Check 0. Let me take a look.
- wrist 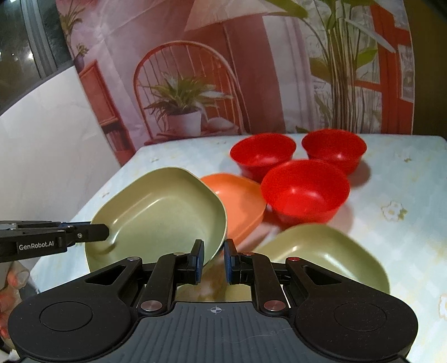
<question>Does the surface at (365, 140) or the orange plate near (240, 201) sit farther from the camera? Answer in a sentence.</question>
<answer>Of the surface at (365, 140) and the orange plate near (240, 201), the one with the larger depth is the surface at (365, 140).</answer>
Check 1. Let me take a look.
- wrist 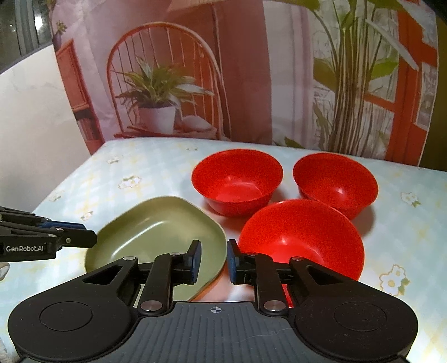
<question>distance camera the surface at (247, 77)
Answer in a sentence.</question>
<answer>Along the camera's viewing axis, the surface at (247, 77) is 43.8 cm out.</answer>
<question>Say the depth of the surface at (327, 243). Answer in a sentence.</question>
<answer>From the look of it, the surface at (327, 243) is 19.6 cm from the camera.</answer>
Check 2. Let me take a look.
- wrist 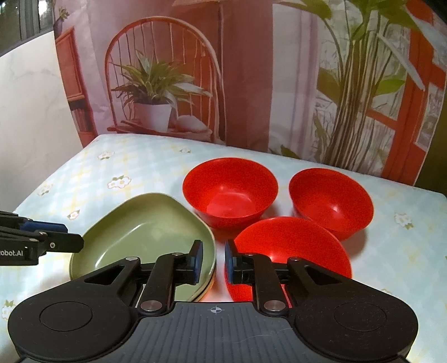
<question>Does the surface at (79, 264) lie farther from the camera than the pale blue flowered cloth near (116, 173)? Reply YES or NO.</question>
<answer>NO</answer>
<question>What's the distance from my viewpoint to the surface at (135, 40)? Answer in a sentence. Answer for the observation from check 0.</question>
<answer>The camera's distance to the surface at (135, 40) comes out to 55.8 cm.</answer>
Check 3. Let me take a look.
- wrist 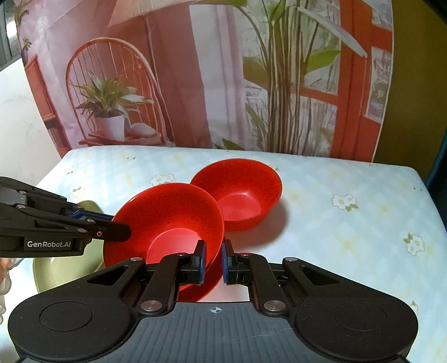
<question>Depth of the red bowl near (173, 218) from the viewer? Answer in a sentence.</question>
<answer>Looking through the camera, the red bowl near (173, 218) is about 20.5 cm away.</answer>
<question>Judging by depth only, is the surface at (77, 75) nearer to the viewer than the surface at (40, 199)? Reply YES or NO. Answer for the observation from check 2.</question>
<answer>NO</answer>
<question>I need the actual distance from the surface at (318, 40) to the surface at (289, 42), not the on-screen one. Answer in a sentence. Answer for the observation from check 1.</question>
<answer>A string stretched from the surface at (318, 40) to the surface at (289, 42) would measure 6.2 cm.</answer>
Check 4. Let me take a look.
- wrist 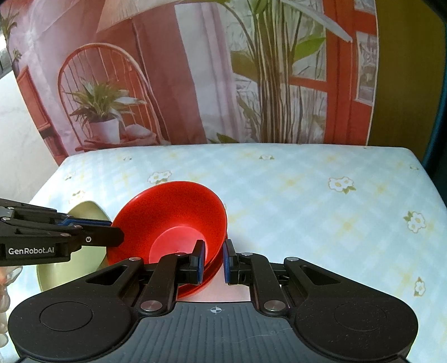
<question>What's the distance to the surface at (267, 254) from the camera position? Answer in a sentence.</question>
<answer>Relative to the camera, the surface at (267, 254) sits at a depth of 22.9 cm.</answer>
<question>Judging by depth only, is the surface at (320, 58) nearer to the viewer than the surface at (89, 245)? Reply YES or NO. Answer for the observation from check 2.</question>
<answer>NO</answer>
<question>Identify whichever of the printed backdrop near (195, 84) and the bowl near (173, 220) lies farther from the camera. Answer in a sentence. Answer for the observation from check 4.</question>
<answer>Of the printed backdrop near (195, 84) and the bowl near (173, 220), the more distant from the viewpoint is the printed backdrop.</answer>
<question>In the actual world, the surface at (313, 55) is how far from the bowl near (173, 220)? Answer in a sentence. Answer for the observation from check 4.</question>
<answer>distance from the surface at (313, 55) to the bowl near (173, 220) is roughly 37.7 cm</answer>
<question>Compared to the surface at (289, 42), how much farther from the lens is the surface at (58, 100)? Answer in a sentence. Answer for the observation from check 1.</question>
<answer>Depth-wise, the surface at (58, 100) exceeds the surface at (289, 42) by 41.3 cm.</answer>
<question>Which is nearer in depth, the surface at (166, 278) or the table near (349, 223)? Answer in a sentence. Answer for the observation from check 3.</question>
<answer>In the comparison between the surface at (166, 278) and the table near (349, 223), the closer to the camera is the surface at (166, 278).</answer>
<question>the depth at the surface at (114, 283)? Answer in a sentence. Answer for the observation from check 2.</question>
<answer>From the look of it, the surface at (114, 283) is 6.0 cm from the camera.</answer>
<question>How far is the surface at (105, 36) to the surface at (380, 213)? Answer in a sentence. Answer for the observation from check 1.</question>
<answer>The Euclidean distance from the surface at (105, 36) to the surface at (380, 213) measures 81.1 cm.</answer>
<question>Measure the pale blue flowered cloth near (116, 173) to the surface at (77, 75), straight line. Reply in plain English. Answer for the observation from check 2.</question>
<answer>Straight-line distance, the pale blue flowered cloth near (116, 173) to the surface at (77, 75): 56.2 cm.</answer>
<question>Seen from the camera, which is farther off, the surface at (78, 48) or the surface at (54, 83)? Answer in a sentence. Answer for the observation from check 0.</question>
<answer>For the surface at (78, 48) versus the surface at (54, 83), the deeper object is the surface at (54, 83).</answer>
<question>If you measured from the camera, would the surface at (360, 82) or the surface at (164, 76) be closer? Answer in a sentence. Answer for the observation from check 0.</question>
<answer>Depth-wise, of the surface at (360, 82) and the surface at (164, 76), the nearer is the surface at (360, 82).</answer>
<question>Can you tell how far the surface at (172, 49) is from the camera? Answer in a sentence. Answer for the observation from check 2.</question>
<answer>The photo places the surface at (172, 49) at a depth of 43.1 cm.</answer>
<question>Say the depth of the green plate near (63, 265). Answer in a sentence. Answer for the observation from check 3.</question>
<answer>The green plate near (63, 265) sits 22.9 cm from the camera.</answer>
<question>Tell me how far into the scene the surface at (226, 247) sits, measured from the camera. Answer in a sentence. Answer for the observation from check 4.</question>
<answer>The range from the camera to the surface at (226, 247) is 11.7 cm.</answer>
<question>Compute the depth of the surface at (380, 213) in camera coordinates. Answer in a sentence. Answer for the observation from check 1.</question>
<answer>Along the camera's viewing axis, the surface at (380, 213) is 24.2 cm out.</answer>
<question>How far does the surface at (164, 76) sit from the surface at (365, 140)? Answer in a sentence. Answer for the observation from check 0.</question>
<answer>Between the surface at (365, 140) and the surface at (164, 76), the distance is 62.9 cm.</answer>
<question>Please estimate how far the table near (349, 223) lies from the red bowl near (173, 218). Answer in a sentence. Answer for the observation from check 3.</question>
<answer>The distance from the table near (349, 223) to the red bowl near (173, 218) is 23.6 cm.</answer>
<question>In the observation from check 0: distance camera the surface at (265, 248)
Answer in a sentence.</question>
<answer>Looking through the camera, the surface at (265, 248) is about 22.1 cm away.</answer>
